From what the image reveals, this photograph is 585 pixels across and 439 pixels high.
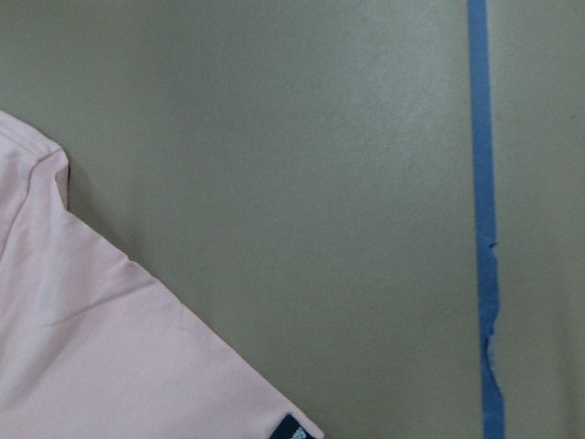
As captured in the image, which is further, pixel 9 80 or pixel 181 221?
pixel 9 80

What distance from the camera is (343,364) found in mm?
209

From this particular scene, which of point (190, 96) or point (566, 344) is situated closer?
point (566, 344)

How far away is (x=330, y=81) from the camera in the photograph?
0.235 metres

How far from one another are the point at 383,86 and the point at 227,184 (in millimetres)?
101

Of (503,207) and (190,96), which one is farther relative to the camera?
(190,96)

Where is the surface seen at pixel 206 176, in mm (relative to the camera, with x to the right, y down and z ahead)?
(-48, -23, 232)

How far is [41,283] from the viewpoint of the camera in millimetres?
227

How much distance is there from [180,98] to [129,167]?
4.9cm

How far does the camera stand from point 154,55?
0.247 m

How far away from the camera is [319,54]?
0.238 meters

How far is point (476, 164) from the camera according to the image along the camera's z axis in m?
0.219

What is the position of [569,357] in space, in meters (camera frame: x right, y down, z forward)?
(0.132, 0.066, 0.201)

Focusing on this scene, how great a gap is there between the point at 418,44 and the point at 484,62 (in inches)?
1.45

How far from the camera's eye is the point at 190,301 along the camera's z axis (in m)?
0.221

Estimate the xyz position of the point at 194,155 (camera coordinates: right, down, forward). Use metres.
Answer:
(-0.055, -0.035, 0.235)

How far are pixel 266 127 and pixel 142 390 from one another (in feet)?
0.500

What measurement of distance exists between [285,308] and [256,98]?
0.117 metres

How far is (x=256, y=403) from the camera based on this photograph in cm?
21.0

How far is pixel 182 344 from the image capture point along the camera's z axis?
0.714 ft

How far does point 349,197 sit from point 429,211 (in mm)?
41
